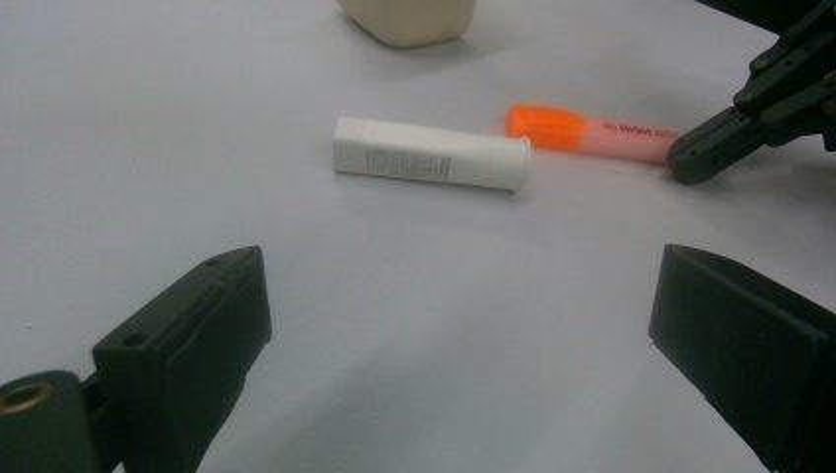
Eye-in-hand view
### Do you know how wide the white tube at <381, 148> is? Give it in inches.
0.9 inches

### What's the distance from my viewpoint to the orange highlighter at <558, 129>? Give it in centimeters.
23.5 centimeters

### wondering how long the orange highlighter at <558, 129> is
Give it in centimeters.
9.5 centimeters

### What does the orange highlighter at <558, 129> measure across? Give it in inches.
0.7 inches

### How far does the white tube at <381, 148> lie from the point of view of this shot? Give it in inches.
7.4 inches

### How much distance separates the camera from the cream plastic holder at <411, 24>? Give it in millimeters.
275 millimeters

